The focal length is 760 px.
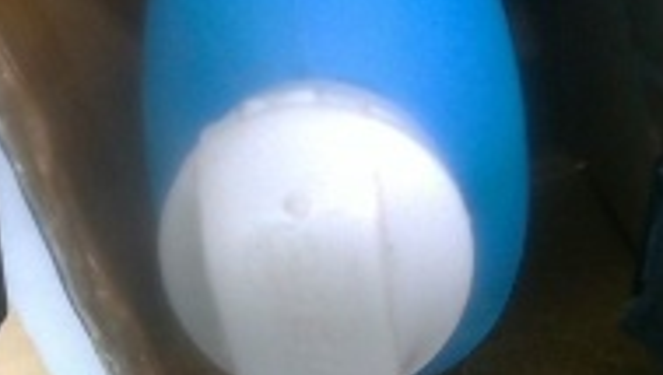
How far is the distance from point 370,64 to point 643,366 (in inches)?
4.05

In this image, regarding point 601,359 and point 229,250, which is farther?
point 601,359

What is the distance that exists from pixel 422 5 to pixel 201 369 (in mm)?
84

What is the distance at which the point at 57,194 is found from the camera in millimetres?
114

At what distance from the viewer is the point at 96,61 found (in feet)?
0.453

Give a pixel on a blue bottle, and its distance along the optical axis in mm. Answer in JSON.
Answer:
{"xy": [338, 68], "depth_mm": 88}

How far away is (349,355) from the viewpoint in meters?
0.072

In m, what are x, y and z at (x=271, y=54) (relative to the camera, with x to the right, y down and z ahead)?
(-0.007, -0.016, 0.089)

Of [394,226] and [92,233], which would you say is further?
[92,233]

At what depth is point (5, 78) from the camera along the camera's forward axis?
108mm

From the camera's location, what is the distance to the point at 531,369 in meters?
0.170

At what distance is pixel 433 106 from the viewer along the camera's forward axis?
0.091 meters

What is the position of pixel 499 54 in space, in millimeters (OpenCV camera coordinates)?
(22, -18, 102)

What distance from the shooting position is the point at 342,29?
0.294ft

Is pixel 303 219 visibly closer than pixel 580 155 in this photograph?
Yes

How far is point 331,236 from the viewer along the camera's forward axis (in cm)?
7.1

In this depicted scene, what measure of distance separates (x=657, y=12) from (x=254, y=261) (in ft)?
0.235

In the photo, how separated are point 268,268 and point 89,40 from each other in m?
0.084
